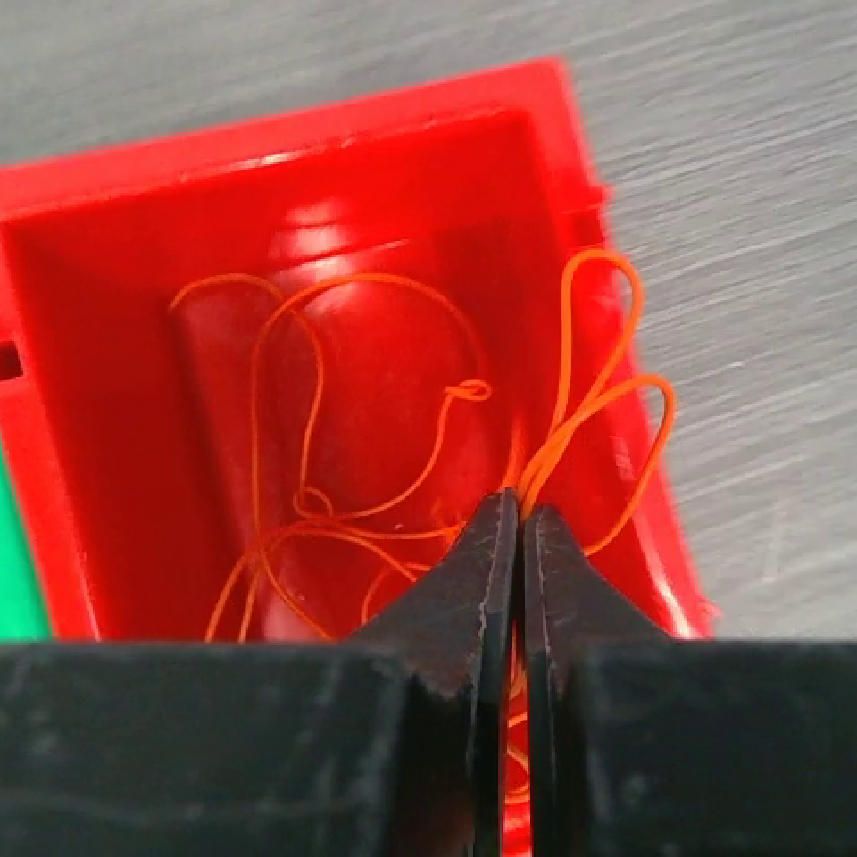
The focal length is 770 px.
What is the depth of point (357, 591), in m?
0.220
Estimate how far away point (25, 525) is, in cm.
14.2
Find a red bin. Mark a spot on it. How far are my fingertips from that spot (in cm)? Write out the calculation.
Where the fingertips would meet: at (518, 518), depth ≈ 14.9 cm
Red bin: at (43, 234), depth ≈ 14.7 cm
Forward = object depth - fingertip depth = 14.7 - 14.9 = -0.2 cm
Right of the fingertips ≈ -9.1 cm
Down from the fingertips ≈ -5.5 cm
Total distance = sqrt(forward^2 + right^2 + down^2) = sqrt((-0.2)^2 + (-9.1)^2 + (-5.5)^2) = 10.6 cm
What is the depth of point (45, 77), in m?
0.218
